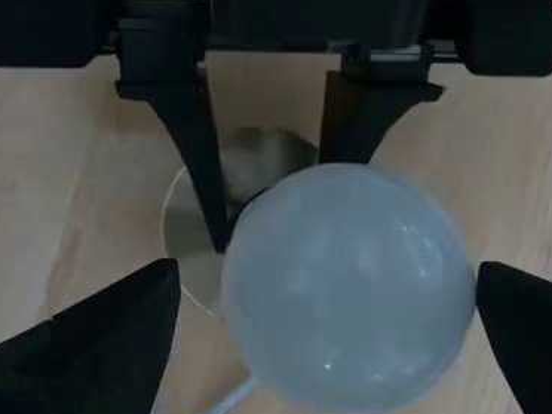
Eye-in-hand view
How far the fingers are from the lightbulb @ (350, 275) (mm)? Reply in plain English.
The distance from the fingertips to the lightbulb @ (350, 275) is 7 mm.
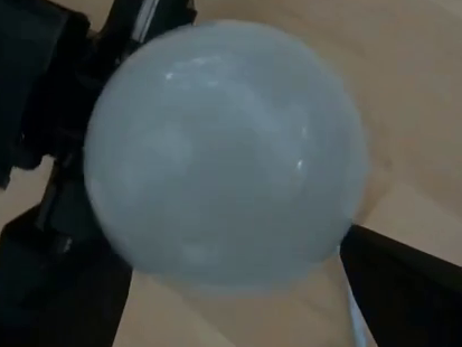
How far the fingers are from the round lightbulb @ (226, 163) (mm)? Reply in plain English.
The distance from the fingertips to the round lightbulb @ (226, 163) is 35 mm.
